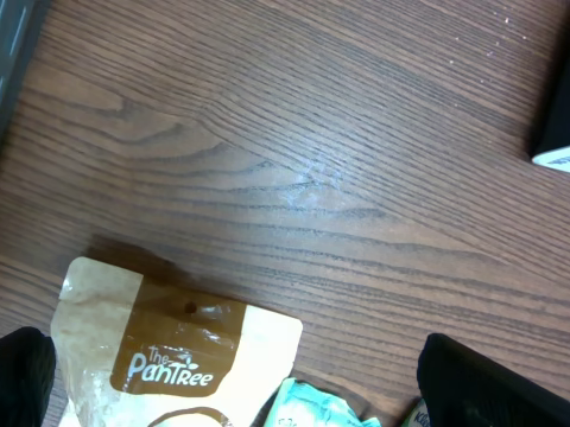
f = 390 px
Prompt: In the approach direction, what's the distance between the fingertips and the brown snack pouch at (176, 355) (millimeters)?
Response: approximately 97 mm

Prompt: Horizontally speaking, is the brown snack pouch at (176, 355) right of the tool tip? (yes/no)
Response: no

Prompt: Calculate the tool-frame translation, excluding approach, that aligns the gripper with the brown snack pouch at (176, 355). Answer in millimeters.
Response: 32 mm to the left; 103 mm down

